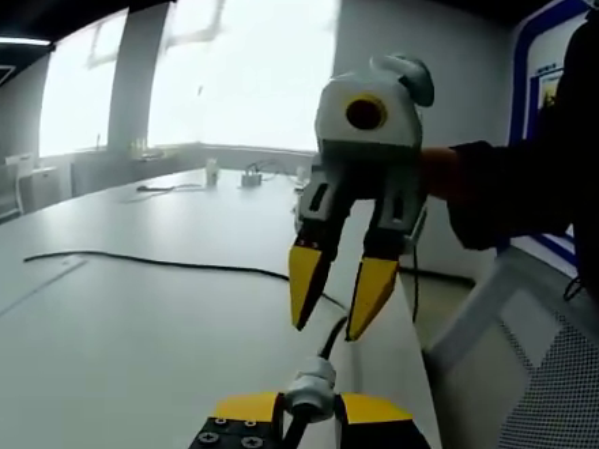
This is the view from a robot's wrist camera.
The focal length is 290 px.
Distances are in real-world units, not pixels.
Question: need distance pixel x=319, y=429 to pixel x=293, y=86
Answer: Close to 254.4 centimetres.

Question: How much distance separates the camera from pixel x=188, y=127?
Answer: Somewhere near 258.8 centimetres.

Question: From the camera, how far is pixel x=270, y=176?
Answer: Pixel x=270, y=176 sits about 182.6 centimetres away.

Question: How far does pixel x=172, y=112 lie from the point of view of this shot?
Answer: Its depth is about 257.6 centimetres.

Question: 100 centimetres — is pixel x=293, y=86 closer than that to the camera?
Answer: No.

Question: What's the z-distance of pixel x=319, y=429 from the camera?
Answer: Maybe 19.4 centimetres.

